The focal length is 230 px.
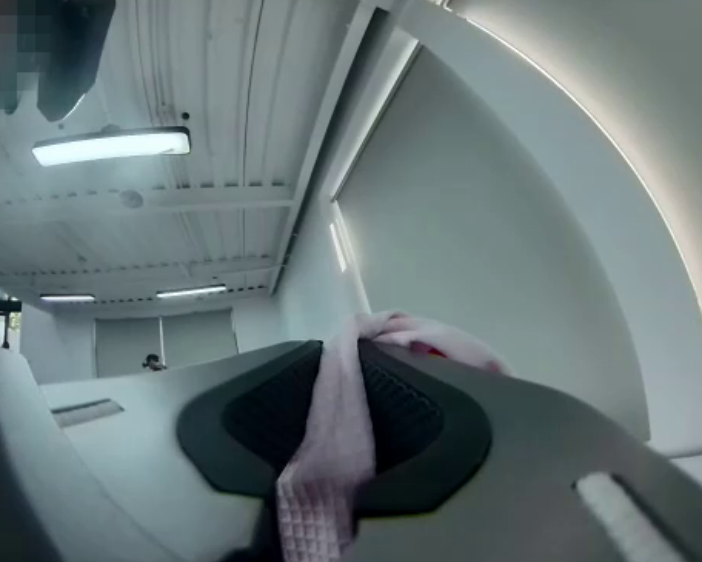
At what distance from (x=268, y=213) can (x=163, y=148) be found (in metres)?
1.599

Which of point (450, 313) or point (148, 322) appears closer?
point (450, 313)

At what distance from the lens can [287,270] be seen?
379.5 cm

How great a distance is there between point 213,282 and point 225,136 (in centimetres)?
308.9

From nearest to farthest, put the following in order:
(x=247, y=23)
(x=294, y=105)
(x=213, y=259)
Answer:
(x=247, y=23) → (x=294, y=105) → (x=213, y=259)

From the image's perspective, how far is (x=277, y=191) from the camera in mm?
2174

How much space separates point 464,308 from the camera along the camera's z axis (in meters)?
1.099

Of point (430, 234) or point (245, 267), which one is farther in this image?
point (245, 267)

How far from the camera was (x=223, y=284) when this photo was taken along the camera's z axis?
3656 millimetres

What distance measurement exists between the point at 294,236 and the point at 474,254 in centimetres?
252.8

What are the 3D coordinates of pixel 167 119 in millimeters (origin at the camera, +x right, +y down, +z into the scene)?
(-1320, -1072, 1099)

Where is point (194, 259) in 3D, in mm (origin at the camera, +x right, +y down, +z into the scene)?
(-2411, -243, 3177)

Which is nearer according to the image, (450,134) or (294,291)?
(450,134)

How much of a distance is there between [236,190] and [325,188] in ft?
2.956

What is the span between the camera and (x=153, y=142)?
3.163 ft

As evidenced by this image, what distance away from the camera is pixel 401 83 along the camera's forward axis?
42.22 inches

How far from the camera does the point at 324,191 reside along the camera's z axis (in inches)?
79.81

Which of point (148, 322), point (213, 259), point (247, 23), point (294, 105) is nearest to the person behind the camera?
point (247, 23)

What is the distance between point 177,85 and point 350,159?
1.375m

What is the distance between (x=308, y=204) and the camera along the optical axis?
241.0 cm

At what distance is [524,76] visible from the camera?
0.461m

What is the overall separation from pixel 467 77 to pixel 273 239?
3.117 meters

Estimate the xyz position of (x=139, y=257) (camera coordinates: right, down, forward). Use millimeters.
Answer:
(-3067, -177, 2659)
